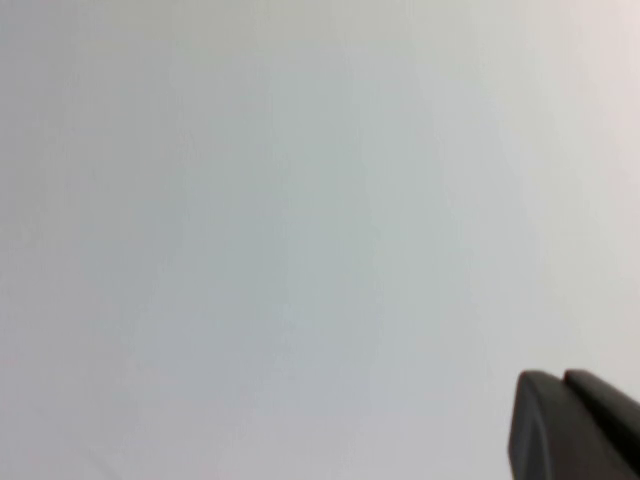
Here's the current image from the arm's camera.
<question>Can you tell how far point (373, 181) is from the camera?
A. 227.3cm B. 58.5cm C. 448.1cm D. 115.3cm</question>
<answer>B</answer>
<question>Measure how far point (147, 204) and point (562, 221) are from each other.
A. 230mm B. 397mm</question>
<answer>B</answer>
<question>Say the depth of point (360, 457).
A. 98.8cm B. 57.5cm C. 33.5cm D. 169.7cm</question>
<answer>B</answer>
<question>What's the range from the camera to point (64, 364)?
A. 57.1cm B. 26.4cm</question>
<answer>A</answer>
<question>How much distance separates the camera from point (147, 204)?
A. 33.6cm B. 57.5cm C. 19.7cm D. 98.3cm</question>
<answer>B</answer>
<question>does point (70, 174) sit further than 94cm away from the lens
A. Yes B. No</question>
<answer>B</answer>
